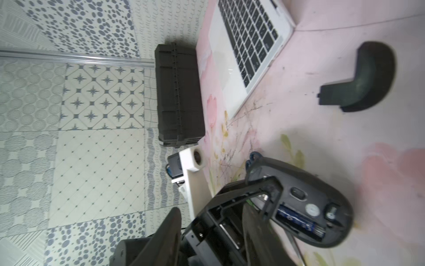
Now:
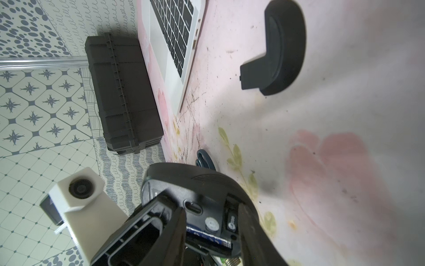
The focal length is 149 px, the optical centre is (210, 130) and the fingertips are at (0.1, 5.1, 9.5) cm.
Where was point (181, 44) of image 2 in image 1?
[255, 60]
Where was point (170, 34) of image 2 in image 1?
[243, 52]
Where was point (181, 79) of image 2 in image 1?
[246, 88]
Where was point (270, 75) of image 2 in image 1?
[354, 97]
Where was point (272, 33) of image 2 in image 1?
[363, 65]
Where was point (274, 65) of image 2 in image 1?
[360, 89]
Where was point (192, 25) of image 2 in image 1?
[273, 48]
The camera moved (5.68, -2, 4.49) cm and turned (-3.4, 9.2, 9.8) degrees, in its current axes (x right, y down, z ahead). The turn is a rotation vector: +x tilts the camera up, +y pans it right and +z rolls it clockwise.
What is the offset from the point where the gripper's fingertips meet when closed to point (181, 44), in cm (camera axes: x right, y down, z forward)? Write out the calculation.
Same point in image 1: (255, 60)
Lens distortion: small
With the camera's turn undone = (255, 60) rotated by (3.4, -9.2, -9.8) degrees = (218, 46)
Parallax in x = 218 - 181 = 37 px
Pixels from centre = 218 - 210 = 8 px
Depth = (focal length · move right - pixels from centre · move ahead) / parallax = (149 · 5.68 - 8 · 4.49) / 37 = (846.32 - 35.92) / 37 = 810.4 / 37 = 21.9 cm
Right of the camera ≈ -4.2 cm
Down from the camera ≈ -11.8 cm
Offset = (right, down, depth) - fingertips = (-4.2, -11.8, 21.9) - (0.1, 5.1, 9.5) = (-4.3, -16.9, 12.4) cm
Between the fingers? no
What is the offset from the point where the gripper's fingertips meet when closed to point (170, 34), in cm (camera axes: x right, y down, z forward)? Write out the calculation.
Same point in image 1: (243, 52)
Lens distortion: small
With the camera's turn undone = (243, 52) rotated by (3.4, -9.2, -9.8) degrees = (205, 39)
Parallax in x = 205 - 170 = 35 px
Pixels from centre = 205 - 210 = -5 px
Depth = (focal length · move right - pixels from centre · move ahead) / parallax = (149 · 5.68 - (-5) · 4.49) / 35 = (846.32 - (-22.45)) / 35 = 868.77 / 35 = 24.8 cm
Right of the camera ≈ -6.6 cm
Down from the camera ≈ -14.8 cm
Offset = (right, down, depth) - fingertips = (-6.6, -14.8, 24.8) - (0.1, 5.1, 9.5) = (-6.7, -19.9, 15.3) cm
Between the fingers? no
